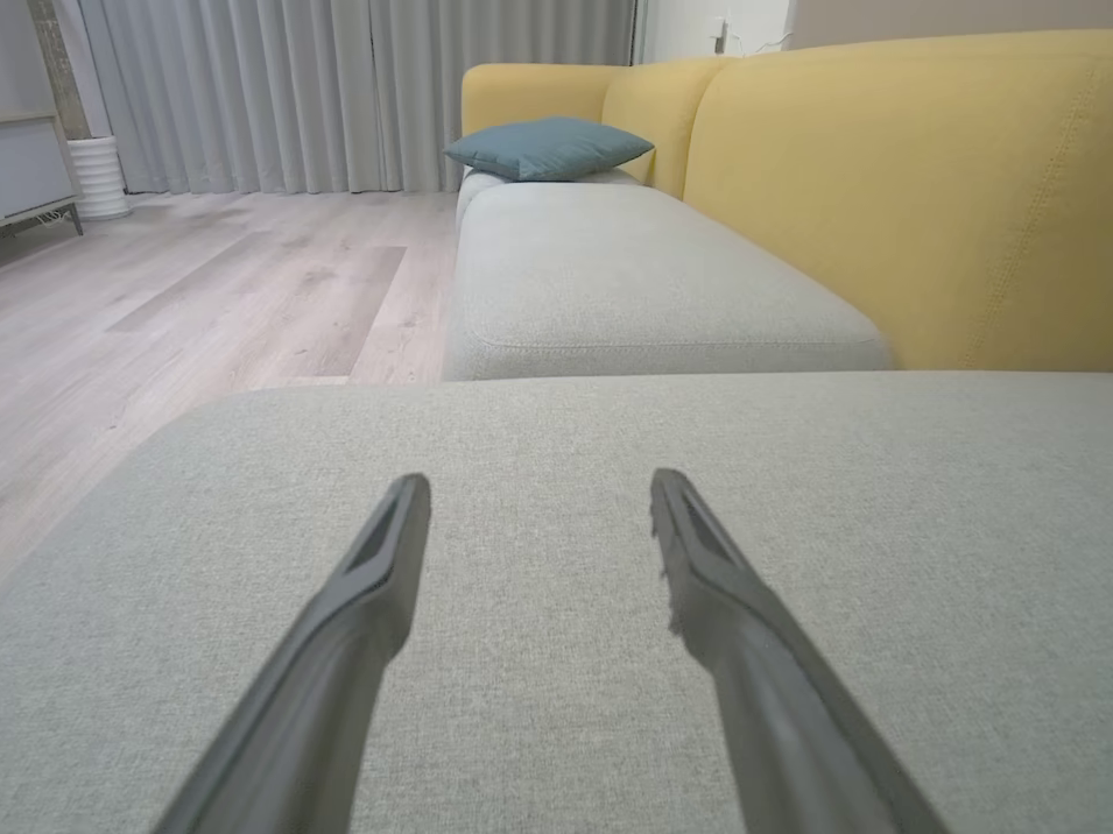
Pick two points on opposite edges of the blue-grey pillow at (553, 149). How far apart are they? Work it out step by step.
True size ≈ 63.0 cm
Opposite edges: (446, 149), (649, 149)
Apparent size = 649 - 446 = 203 px
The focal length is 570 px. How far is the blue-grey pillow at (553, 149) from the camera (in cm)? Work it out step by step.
Depth = focal length * true size / apparent size = 570 * 63.0 / 203 = 176.9 cm
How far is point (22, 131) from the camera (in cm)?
211.3
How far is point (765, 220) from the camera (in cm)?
110.9
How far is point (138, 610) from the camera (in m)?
0.274
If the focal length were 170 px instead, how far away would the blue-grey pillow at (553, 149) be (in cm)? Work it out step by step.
Depth = focal length * true size / apparent size = 170 * 63.0 / 203 = 52.8 cm
